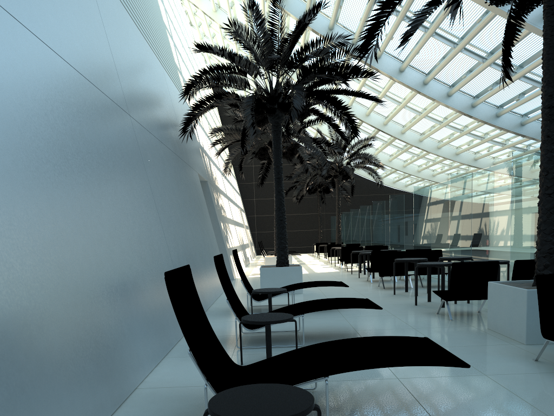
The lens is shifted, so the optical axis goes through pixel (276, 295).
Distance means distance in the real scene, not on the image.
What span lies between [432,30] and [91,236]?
13.0 meters

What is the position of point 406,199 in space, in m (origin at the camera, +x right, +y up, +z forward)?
(4.44, 3.29, 16.16)

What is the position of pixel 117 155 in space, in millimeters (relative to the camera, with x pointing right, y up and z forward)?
(-1952, 1716, 5761)

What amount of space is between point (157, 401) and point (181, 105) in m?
11.5

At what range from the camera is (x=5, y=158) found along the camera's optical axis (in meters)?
3.14

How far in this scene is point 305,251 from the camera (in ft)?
119

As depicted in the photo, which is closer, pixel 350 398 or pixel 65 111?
pixel 350 398

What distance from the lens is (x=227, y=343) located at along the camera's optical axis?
20.3ft

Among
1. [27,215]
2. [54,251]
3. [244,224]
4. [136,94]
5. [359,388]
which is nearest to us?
[27,215]

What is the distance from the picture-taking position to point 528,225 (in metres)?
8.13

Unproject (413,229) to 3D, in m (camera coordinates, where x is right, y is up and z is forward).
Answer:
(4.48, 2.17, 15.53)

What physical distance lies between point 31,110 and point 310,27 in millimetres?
15351

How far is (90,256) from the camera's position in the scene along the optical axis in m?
4.14

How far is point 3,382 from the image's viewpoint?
2523 millimetres

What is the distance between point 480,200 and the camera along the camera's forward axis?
10.4 m

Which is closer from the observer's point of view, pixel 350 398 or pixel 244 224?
pixel 350 398

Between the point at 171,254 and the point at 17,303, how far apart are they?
449 cm

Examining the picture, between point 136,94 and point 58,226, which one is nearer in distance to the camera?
point 58,226

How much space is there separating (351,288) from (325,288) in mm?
666

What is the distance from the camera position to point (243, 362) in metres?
5.18

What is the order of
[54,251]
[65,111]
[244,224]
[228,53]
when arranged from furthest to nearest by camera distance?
1. [244,224]
2. [228,53]
3. [65,111]
4. [54,251]

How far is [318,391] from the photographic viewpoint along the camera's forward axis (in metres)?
4.13

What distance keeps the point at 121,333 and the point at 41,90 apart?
7.25 ft
